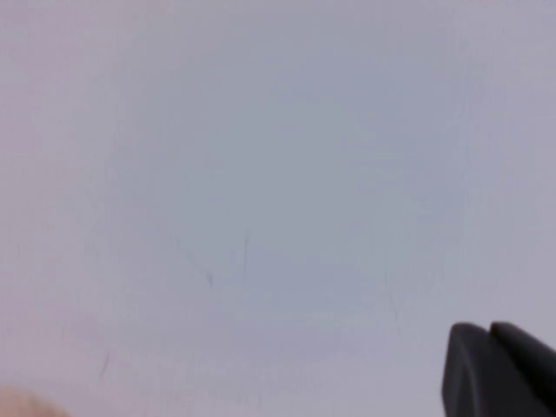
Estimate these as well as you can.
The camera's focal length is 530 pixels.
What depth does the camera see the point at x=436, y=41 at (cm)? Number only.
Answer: 55.1
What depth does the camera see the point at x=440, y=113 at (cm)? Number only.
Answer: 56.1
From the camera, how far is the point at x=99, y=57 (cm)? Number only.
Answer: 55.2
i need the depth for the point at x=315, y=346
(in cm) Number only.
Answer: 59.5
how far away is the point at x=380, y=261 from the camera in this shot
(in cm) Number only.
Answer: 58.3
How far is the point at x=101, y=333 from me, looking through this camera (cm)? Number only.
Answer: 59.2
